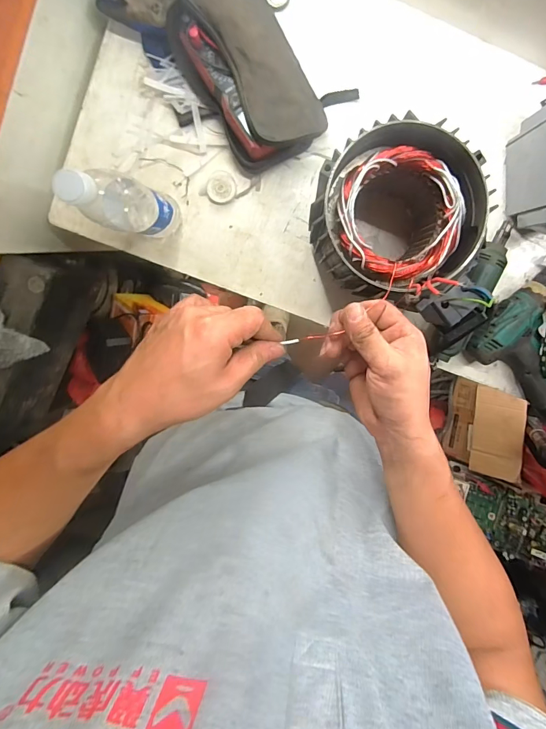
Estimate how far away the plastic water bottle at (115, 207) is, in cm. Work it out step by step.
Endpoints: (51, 184), (180, 222)
Real size ≈ 15.9 cm
Size in the image = sqrt((180 - 51)^2 + (222 - 184)^2) = 134 px
Focal length ≈ 380 px
Distance = focal length * real size / size in the image = 380 * 15.9 / 134 = 45.1 cm
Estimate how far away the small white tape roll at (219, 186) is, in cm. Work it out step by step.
Endpoints: (221, 171), (221, 205)
Real size ≈ 4.9 cm
Size in the image = 205 - 171 = 34 px
Distance = focal length * real size / size in the image = 380 * 4.9 / 34 = 54.8 cm
